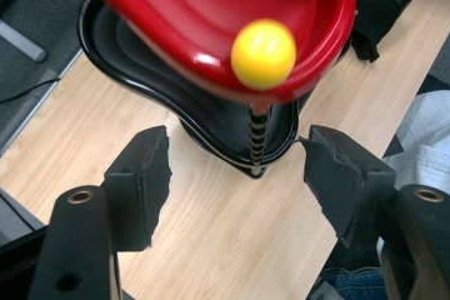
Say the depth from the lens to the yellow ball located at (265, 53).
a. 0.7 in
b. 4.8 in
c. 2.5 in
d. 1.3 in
b

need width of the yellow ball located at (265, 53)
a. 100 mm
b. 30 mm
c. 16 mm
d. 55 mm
b

